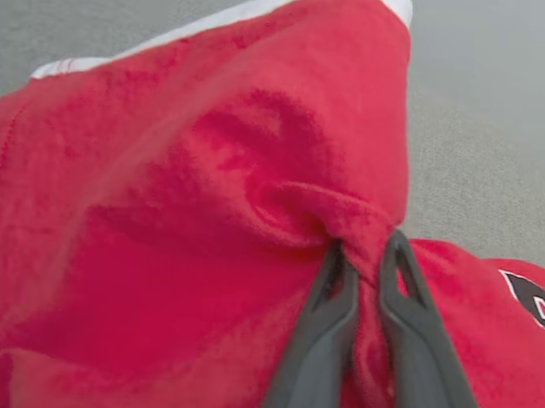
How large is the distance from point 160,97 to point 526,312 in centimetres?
18.2

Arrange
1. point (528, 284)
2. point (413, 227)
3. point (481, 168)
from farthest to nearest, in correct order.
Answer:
point (481, 168)
point (413, 227)
point (528, 284)

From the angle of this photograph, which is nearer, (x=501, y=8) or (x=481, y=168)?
(x=481, y=168)

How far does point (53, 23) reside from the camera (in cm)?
26.8

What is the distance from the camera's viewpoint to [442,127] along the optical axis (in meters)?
0.342

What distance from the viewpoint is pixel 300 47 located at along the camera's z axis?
0.106 meters

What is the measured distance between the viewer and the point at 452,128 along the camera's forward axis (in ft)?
1.139

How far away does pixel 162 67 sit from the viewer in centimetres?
14.2

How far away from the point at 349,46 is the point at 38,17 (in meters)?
0.226

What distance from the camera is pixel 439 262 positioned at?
183 mm

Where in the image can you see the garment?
(154,206)

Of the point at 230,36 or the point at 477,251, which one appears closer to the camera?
the point at 230,36

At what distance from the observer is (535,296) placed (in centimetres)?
20.9

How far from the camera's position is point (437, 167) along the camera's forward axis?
30.1 centimetres

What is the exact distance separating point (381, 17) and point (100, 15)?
0.227 metres

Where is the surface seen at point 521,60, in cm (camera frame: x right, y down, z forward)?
(36.3, -21.5, 57.6)

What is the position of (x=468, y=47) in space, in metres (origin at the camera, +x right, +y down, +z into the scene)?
(0.288, -0.235, 0.594)

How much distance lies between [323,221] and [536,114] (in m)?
0.689
